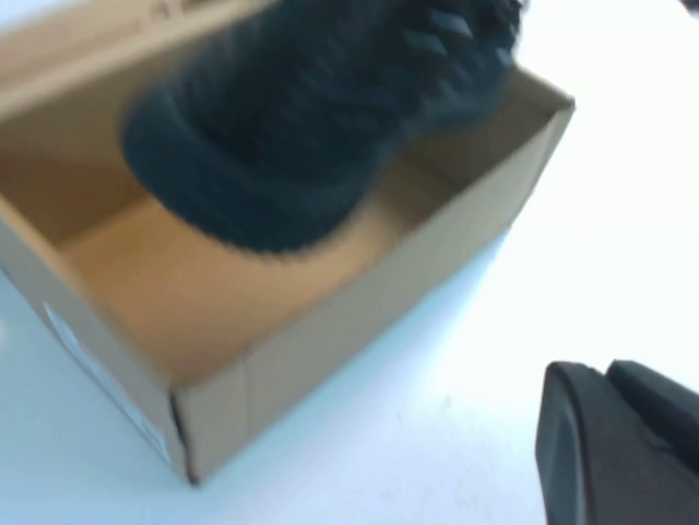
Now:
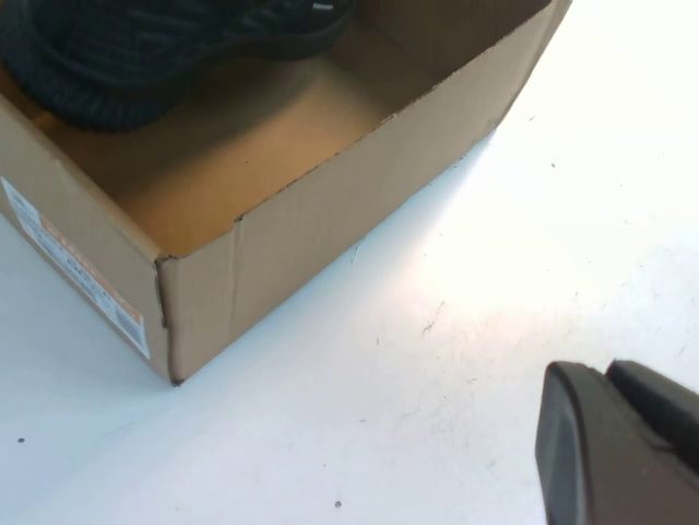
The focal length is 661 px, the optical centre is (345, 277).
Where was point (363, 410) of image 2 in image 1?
[385, 491]
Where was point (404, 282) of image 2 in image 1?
[415, 357]
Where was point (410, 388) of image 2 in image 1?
[429, 464]
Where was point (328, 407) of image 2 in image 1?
[350, 490]
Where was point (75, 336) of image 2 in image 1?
[104, 439]
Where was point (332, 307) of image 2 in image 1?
[347, 389]
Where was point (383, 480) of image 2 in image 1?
out of view
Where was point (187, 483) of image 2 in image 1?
out of view
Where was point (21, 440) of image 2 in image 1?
out of view
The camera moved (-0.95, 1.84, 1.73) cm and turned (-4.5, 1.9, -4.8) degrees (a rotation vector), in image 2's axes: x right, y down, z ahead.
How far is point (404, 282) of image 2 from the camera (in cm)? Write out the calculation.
Same point in image 1: (415, 357)
Lens distortion: small
Without the rotation = (415, 357) rotated by (4.5, -1.9, 4.8) degrees = (388, 309)
Disparity in y = 309 − 282 = 27 px
Pixels from centre = 309 − 277 = 32 px
Depth = (focal length × move down − pixels from centre × move ahead) ÷ disparity = (661 × 1.84 − 32 × 1.73) ÷ 27 = (1216.24 − 55.36) ÷ 27 = 1160.88 ÷ 27 = 43.0 cm
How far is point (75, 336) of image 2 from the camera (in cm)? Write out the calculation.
Same point in image 1: (104, 439)
Lens distortion: small
Without the rotation = (104, 439) rotated by (4.5, -1.9, 4.8) degrees = (72, 365)
Disparity in y = 365 − 336 = 29 px
Pixels from centre = 365 − 277 = 88 px
Depth = (focal length × move down − pixels from centre × move ahead) ÷ disparity = (661 × 1.84 − 88 × 1.73) ÷ 29 = (1216.24 − 152.24) ÷ 29 = 1064 ÷ 29 = 36.7 cm
